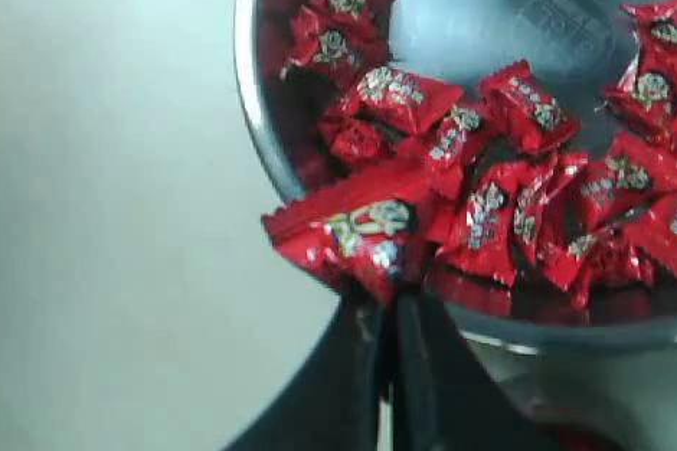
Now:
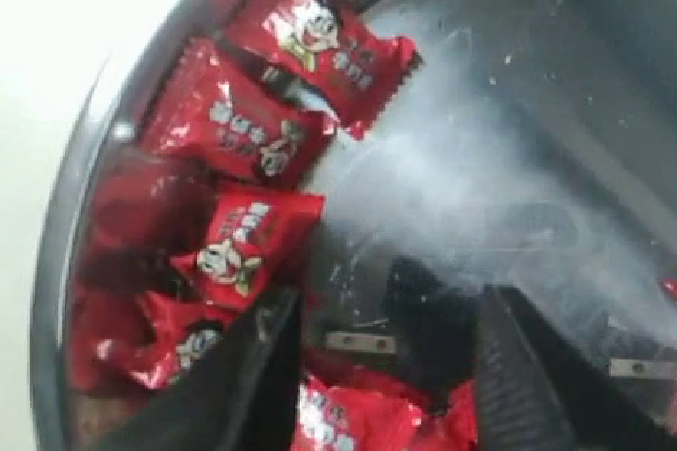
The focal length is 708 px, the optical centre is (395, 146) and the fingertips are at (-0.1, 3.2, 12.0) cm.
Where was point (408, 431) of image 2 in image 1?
[456, 95]
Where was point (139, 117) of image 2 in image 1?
out of view
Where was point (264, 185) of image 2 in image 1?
out of view
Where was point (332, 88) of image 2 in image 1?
out of view
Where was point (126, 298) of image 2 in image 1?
[285, 24]
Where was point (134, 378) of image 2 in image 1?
[291, 63]
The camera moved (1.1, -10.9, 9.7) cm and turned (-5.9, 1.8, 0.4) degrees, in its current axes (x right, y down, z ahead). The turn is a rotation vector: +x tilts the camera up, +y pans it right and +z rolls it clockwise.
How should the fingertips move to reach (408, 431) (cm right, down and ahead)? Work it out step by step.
In image 1: (456, 95)
Lens distortion: small
With the camera's turn undone = (456, 95) rotated by (5.9, -1.8, -0.4) degrees = (434, 21)
Shift in y = 21 - 431 = -410 px
Pixels from centre = 21 - 146 = -125 px
Depth = (focal length * move down - pixels from centre * move ahead) / shift = (708 * (-10.9) - (-125) * 9.7) / (-410) = (-7717.2 - (-1212.5)) / (-410) = -6504.7 / (-410) = 15.9 cm
Right of the camera = (x - centre x) * depth / focal length = (408 - 395) * 15.9 / 708 = 0.3 cm
Down from the camera = (y - centre y) * depth / focal length = (431 - 146) * 15.9 / 708 = 6.4 cm
Offset = (right, down, depth) - fingertips = (0.3, 6.4, 15.9) - (-0.1, 3.2, 12.0) = (0.4, 3.2, 3.9) cm
Between the fingers? no
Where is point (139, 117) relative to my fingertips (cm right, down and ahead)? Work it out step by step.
In image 1: out of view, so can't triangulate
Depth by eye: about 15.8 cm
Right of the camera = (x - centre x) * depth / focal length = (139 - 395) * 15.8 / 708 = -5.7 cm
Down from the camera = (y - centre y) * depth / focal length = (117 - 146) * 15.8 / 708 = -0.6 cm
Offset = (right, down, depth) - fingertips = (-5.7, -0.6, 15.8) - (-0.1, 3.2, 12.0) = (-5.6, -3.8, 3.8) cm
Between the fingers? no
